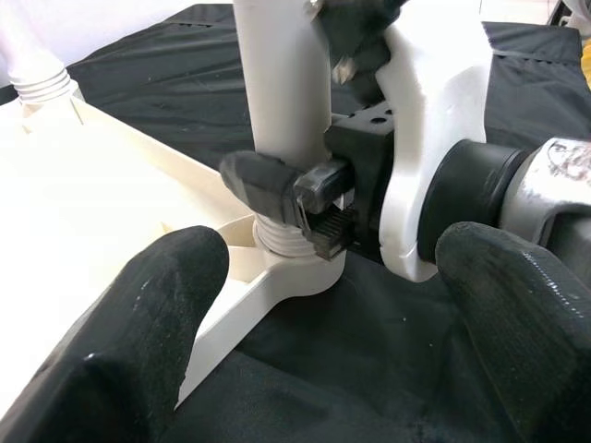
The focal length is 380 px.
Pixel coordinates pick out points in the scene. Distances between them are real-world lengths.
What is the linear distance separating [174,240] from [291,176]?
70mm

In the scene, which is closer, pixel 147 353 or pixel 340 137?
pixel 147 353

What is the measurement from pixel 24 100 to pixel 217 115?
0.202m

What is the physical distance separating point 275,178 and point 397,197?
5.3 centimetres

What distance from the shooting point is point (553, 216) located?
0.099 meters

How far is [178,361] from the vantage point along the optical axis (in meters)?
0.073

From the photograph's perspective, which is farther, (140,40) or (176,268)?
(140,40)

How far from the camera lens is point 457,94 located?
110 mm

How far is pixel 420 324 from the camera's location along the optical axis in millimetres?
210

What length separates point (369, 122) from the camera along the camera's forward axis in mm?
125

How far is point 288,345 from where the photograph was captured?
209 mm

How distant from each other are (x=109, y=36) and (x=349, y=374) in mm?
594

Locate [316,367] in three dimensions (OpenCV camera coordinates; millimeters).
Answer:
(9, 80, 200)

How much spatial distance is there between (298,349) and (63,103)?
36.9 centimetres

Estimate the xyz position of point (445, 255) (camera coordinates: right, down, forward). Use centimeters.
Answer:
(3.6, 0.9, 9.3)

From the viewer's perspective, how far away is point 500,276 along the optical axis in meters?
0.071

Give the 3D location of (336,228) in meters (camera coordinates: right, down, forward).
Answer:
(0.013, 0.004, 0.135)

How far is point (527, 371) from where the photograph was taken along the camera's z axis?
6.6 centimetres

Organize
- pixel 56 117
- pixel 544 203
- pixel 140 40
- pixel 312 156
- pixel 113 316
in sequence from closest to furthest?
pixel 113 316, pixel 544 203, pixel 312 156, pixel 56 117, pixel 140 40

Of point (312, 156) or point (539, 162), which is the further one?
point (312, 156)

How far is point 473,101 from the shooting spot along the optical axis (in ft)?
0.389

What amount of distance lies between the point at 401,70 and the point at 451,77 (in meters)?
0.015

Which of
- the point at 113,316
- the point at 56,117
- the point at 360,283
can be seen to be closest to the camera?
the point at 113,316
